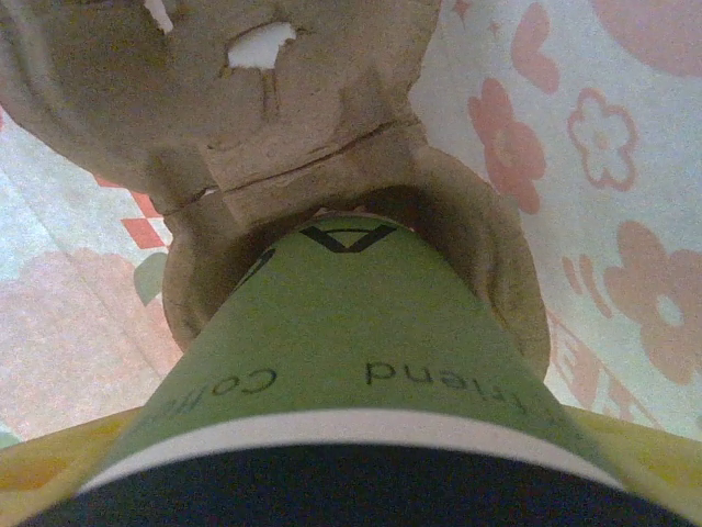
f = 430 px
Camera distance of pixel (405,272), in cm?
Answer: Roughly 8.6 centimeters.
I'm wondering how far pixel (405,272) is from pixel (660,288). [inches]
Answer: Close to 5.5 inches.
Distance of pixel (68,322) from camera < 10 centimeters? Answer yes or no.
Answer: no
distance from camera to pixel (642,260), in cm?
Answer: About 16.4 centimeters from the camera.
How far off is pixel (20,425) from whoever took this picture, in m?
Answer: It's 0.209 meters away.
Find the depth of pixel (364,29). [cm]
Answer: 10.3 centimeters or so.
